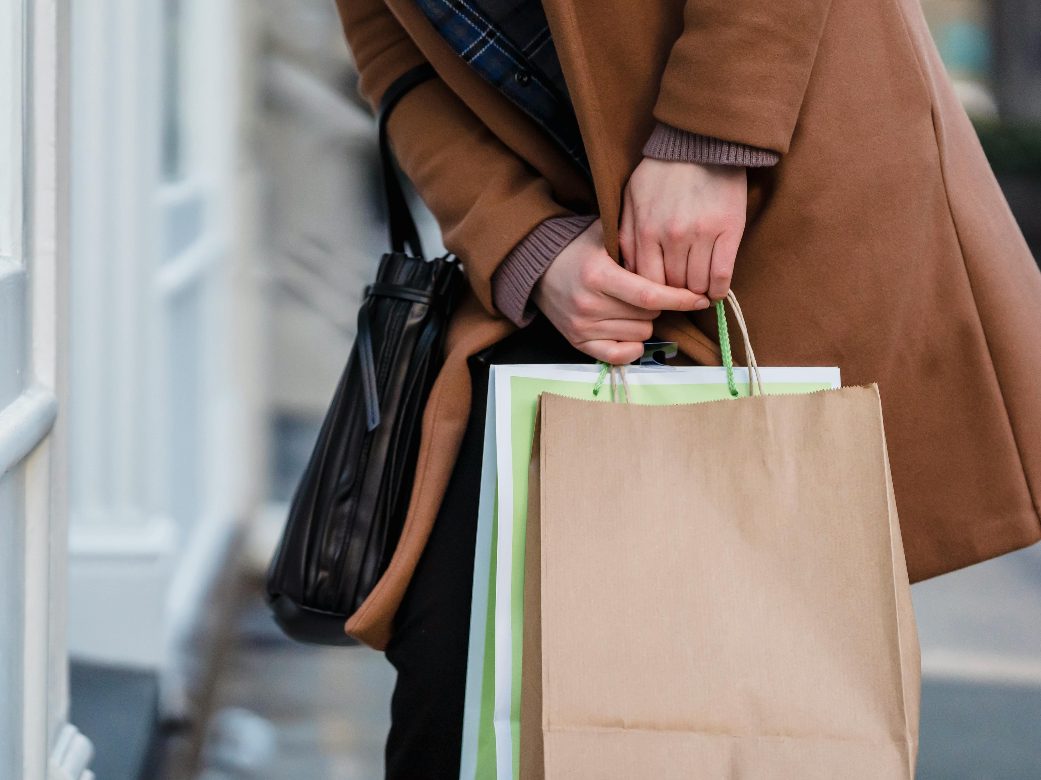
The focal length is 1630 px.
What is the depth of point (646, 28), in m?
1.121
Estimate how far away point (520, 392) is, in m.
1.103
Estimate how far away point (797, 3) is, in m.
1.075
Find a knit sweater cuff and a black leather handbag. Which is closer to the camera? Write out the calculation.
Knit sweater cuff: pixel (704, 150), depth ≈ 108.2 cm
Black leather handbag: pixel (365, 430), depth ≈ 122.8 cm
Comparison: 108.2 < 122.8
Closer to the camera: knit sweater cuff
